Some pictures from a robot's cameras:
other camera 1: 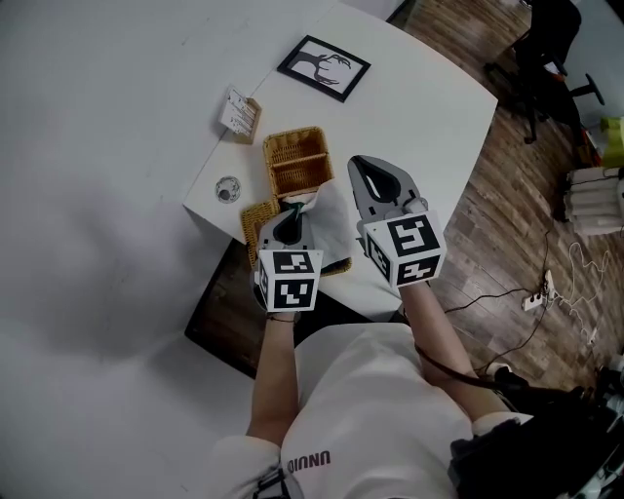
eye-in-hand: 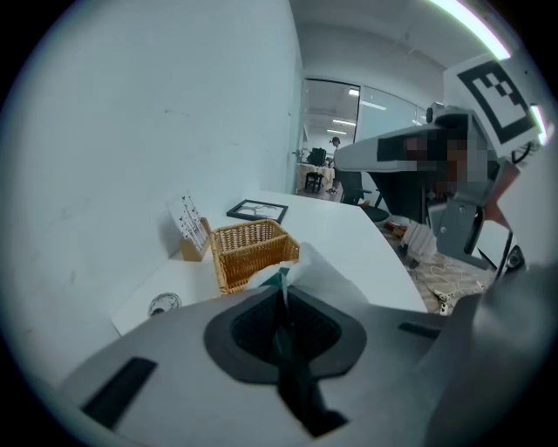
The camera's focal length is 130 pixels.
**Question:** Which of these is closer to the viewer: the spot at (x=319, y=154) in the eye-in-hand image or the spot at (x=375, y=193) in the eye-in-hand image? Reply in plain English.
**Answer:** The spot at (x=375, y=193) in the eye-in-hand image, by the look of it.

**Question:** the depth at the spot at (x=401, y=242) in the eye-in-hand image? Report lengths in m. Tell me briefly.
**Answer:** Around 1.78 m.

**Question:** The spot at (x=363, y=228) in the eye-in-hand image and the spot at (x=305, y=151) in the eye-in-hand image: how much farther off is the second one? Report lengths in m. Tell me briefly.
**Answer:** Around 2.59 m deeper.

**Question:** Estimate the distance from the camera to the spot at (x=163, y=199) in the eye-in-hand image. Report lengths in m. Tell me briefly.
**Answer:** About 0.22 m from the camera.

